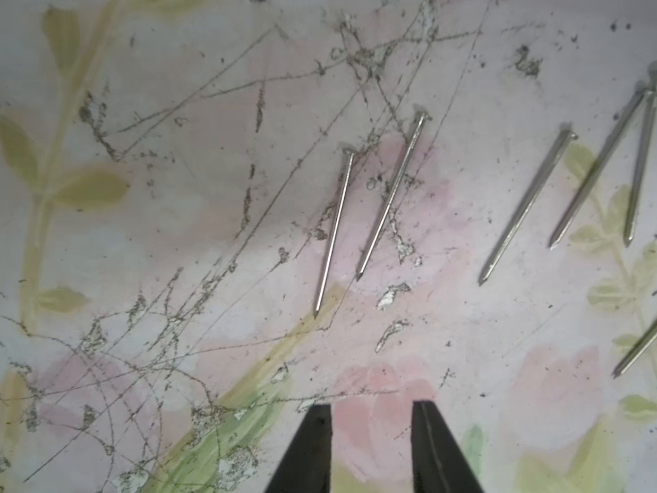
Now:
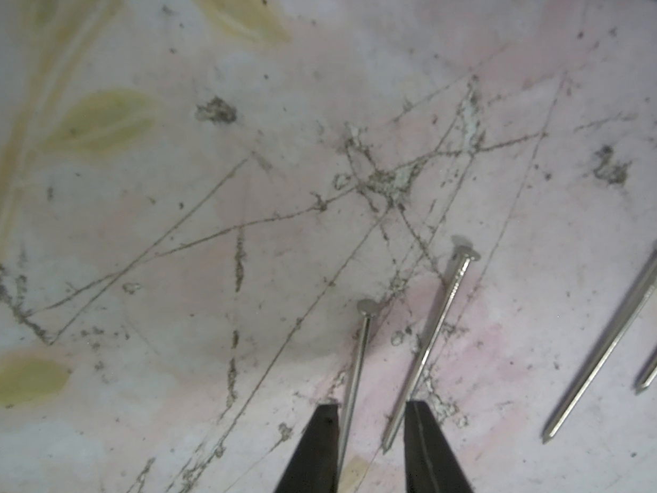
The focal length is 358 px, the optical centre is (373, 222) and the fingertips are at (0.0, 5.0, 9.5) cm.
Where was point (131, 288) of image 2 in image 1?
[180, 122]
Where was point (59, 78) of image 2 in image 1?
out of view
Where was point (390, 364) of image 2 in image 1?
[365, 205]
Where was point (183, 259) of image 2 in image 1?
[220, 102]
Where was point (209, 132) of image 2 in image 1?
[246, 7]
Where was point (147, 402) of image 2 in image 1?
[182, 218]
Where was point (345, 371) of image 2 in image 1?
[331, 207]
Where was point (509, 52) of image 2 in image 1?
out of view
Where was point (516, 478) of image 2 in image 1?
[459, 317]
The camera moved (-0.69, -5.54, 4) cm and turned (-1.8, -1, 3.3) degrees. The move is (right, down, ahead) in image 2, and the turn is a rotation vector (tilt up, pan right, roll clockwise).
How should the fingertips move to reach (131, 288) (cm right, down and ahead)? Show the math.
Same point in image 1: (180, 122)
Lens distortion: small
Corrected for the turn = (180, 122) rotated by (1.8, 1, -3.3) degrees = (181, 122)
Disparity in y = 122 - 288 = -166 px
Pixels from centre = 122 - 222 = -100 px
Depth = (focal length * move down - pixels from centre * move ahead) / disparity = (358 * (-5.54) - (-100) * 4) / (-166) = (-1983.32 - (-400)) / (-166) = -1583.32 / (-166) = 9.5 cm
Right of the camera ≈ -6.5 cm
Down from the camera ≈ 1.6 cm
From the fingertips = (right, down, depth) - fingertips = (-6.5, 1.6, 9.5) - (0.0, 5.0, 9.5) = (-6.5, -3.4, 0.0) cm
Is that point where the fingertips would close? no
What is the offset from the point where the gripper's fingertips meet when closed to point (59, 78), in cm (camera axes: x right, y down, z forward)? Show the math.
Same point in image 1: out of view, so can't triangulate
Depth ≈ 8.7 cm
Right of the camera ≈ -7.7 cm
Down from the camera ≈ -3.3 cm
From the fingertips = (right, down, depth) - fingertips = (-7.7, -3.3, 8.7) - (0.0, 5.0, 9.5) = (-7.7, -8.3, -0.8) cm
Is that point where the fingertips would close? no
